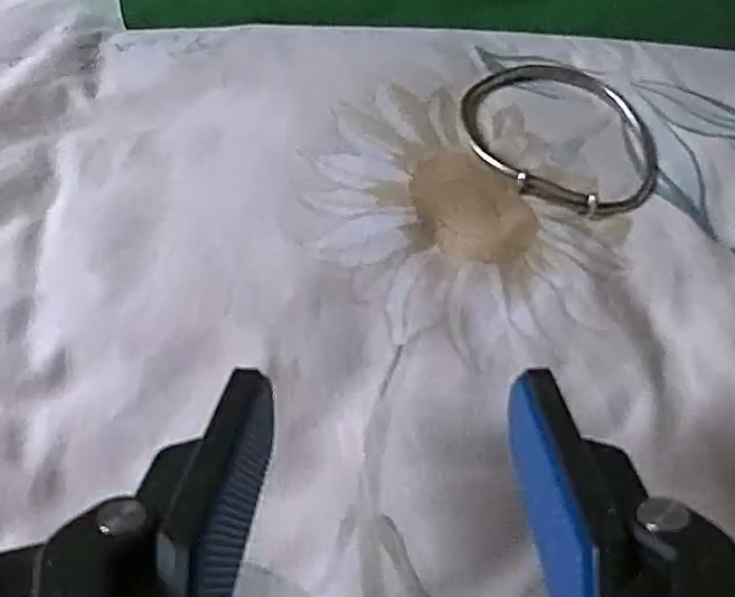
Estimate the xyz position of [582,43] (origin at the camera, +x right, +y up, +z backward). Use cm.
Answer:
(8.5, 9.9, -24.9)

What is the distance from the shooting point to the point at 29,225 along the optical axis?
18.8cm

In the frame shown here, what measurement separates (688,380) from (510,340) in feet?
0.17

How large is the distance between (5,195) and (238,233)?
0.257 ft

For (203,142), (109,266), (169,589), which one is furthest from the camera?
(203,142)

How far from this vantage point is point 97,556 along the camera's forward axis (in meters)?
0.07

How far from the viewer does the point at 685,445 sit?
0.16m

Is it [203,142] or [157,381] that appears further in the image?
[203,142]

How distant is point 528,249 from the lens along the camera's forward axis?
0.636 feet

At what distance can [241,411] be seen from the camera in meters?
0.11

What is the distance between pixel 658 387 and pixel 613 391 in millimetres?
13

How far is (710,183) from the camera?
0.704 feet

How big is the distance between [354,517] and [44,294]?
0.10 meters

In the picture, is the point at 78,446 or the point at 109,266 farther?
the point at 109,266

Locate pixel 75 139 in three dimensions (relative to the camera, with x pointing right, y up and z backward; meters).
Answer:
(-0.096, 0.050, -0.206)

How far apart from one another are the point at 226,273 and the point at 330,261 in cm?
2.9

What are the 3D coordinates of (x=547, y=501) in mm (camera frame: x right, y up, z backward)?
(26, -30, -95)

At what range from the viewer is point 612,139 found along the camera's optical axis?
223 mm

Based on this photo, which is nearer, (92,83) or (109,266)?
(109,266)

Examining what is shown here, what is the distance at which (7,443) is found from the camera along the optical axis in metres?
0.15

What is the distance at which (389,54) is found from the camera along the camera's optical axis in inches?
9.23

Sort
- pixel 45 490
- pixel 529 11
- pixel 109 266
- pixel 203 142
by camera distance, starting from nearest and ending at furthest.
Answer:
pixel 45 490
pixel 109 266
pixel 203 142
pixel 529 11

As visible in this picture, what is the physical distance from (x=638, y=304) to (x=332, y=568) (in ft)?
0.36
